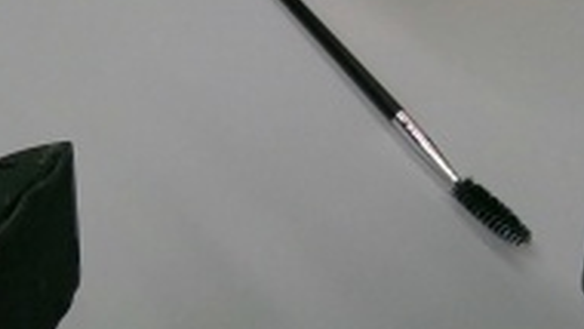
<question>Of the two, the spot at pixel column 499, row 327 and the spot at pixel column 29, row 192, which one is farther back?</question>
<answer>The spot at pixel column 499, row 327.</answer>
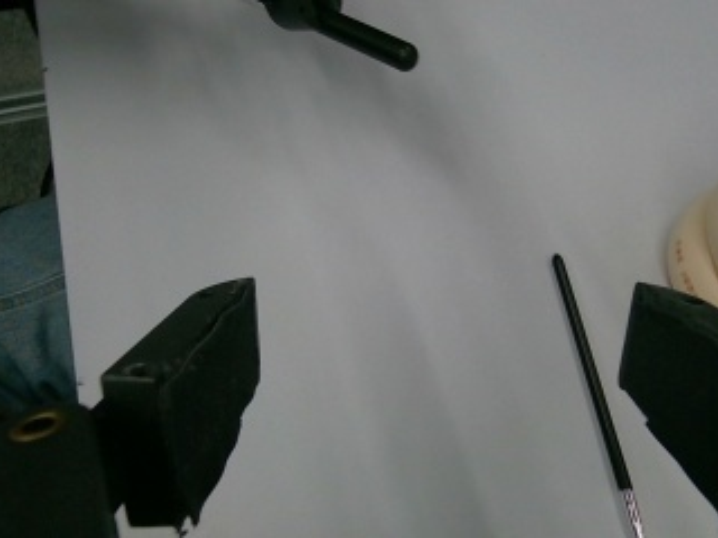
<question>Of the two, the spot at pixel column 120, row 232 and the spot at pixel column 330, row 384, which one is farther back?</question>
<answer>The spot at pixel column 120, row 232.</answer>
